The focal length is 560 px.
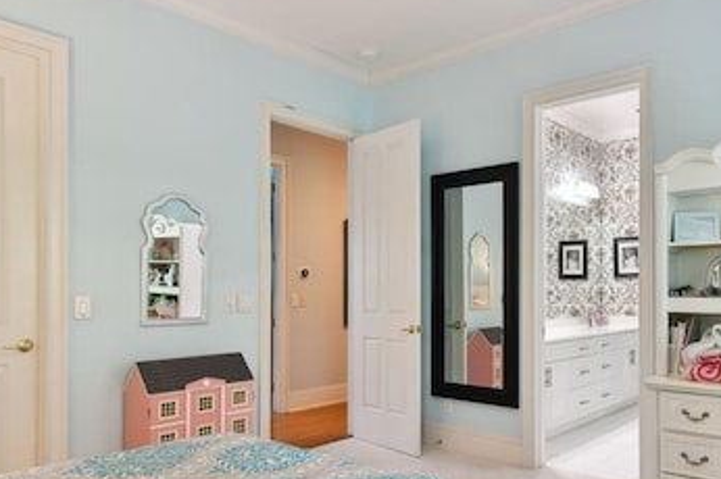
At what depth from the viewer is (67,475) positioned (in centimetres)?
170

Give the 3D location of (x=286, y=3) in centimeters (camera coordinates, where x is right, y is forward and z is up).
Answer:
(-39, 361, 140)

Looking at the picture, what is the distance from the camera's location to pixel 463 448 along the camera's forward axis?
3.81 meters

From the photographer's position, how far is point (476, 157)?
3896mm

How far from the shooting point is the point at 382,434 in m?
4.05

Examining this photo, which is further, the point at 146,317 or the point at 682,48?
the point at 146,317

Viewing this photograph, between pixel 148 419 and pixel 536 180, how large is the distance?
2589 mm

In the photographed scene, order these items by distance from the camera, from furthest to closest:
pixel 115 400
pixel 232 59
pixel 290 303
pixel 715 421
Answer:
1. pixel 290 303
2. pixel 232 59
3. pixel 115 400
4. pixel 715 421

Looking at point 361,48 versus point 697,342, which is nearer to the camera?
point 697,342

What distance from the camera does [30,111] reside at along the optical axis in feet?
10.5

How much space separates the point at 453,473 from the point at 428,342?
3.42ft

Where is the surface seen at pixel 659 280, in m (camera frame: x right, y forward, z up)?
(1.49, 2.54, -0.20)

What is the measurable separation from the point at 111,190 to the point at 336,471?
7.75 ft

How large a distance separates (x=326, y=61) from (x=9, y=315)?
2562mm

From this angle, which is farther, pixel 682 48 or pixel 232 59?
pixel 232 59

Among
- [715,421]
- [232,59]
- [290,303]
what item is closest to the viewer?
[715,421]

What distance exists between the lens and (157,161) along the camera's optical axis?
3531 mm

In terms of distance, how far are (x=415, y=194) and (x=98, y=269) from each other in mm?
1918

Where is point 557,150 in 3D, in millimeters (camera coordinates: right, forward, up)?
(1847, 4986, 822)

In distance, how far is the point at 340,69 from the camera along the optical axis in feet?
14.7

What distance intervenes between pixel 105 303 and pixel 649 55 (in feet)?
10.8

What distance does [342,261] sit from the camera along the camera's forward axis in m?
5.93

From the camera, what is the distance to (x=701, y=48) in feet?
9.07
